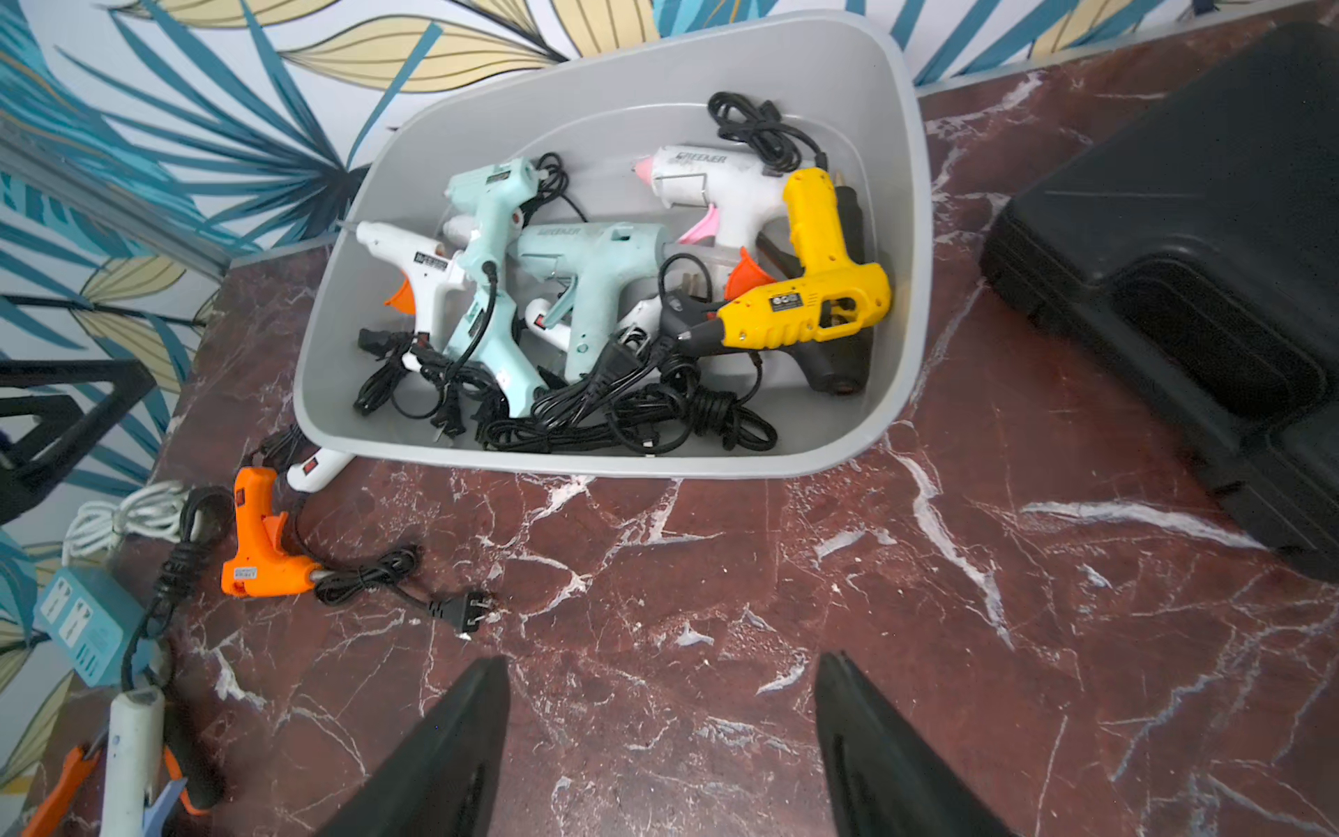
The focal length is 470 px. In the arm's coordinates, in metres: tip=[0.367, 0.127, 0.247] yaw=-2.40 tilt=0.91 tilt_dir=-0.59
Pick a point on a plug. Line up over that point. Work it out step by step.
Plug: pixel (462, 612)
Spot straight below the gripper: (765, 651)
Gap right in the picture: about -0.220 m
Gap up in the picture: about 0.021 m
Picture right, in the arm's axes = (cos(yaw), sin(yaw)) = (cos(-2.40), sin(-2.40)) = (-0.737, -0.675)
Picture up, in the arm's axes = (-sin(yaw), cos(yaw)) = (0.675, -0.737)
Move = gap right * picture right + gap up * picture up = -0.220 * (-0.737, -0.675) + 0.021 * (0.675, -0.737) = (0.176, 0.133) m
New position = tip + move = (0.367, 0.127) + (0.176, 0.133) = (0.543, 0.260) m
Distance to move = sqrt(0.176^2 + 0.133^2) = 0.221 m
Lined up to begin with (within 0.02 m)? 0.221 >= 0.02, so no
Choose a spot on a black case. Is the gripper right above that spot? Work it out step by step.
Black case: pixel (1164, 254)
Spot straight below the gripper: (765, 651)
Gap right in the picture: about 0.228 m
Gap up in the picture: about 0.182 m
Picture right, in the arm's axes = (cos(yaw), sin(yaw)) = (cos(-2.40), sin(-2.40)) = (-0.737, -0.675)
Picture up, in the arm's axes = (-sin(yaw), cos(yaw)) = (0.675, -0.737)
Move = gap right * picture right + gap up * picture up = 0.228 * (-0.737, -0.675) + 0.182 * (0.675, -0.737) = (-0.045, -0.288) m
New position = tip + move = (0.367, 0.127) + (-0.045, -0.288) = (0.322, -0.161) m
Distance to move = sqrt((-0.045)^2 + (-0.288)^2) = 0.291 m
Lined up (within 0.02 m)? 0.291 >= 0.02, so no
